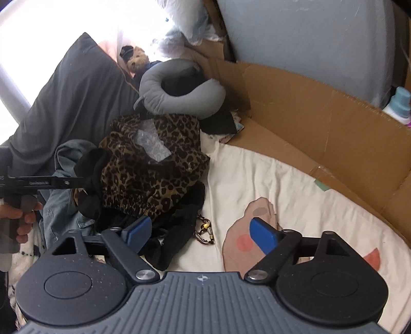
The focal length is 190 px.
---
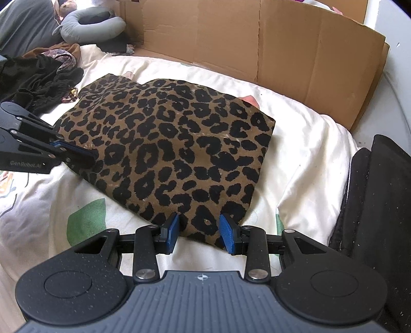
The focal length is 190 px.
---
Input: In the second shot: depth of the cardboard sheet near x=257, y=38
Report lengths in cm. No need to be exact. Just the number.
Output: 30
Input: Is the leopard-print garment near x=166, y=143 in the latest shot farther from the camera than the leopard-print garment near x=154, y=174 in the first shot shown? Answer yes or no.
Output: No
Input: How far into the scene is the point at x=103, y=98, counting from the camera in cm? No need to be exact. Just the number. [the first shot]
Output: 58
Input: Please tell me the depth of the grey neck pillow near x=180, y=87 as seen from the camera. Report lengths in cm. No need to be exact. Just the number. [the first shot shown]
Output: 62
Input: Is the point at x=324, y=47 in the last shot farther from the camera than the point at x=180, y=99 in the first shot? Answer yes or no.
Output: No
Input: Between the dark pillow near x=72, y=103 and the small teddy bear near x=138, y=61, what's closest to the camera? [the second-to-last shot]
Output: dark pillow
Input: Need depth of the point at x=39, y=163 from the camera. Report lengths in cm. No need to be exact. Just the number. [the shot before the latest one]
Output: 54
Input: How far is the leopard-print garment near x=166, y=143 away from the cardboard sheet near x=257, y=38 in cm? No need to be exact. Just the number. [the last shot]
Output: 29
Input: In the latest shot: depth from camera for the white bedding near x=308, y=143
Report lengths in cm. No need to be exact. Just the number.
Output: 22
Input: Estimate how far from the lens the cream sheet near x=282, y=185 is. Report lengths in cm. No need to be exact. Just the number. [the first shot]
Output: 44
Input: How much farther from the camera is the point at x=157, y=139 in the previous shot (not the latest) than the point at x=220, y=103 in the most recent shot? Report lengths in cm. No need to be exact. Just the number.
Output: 24
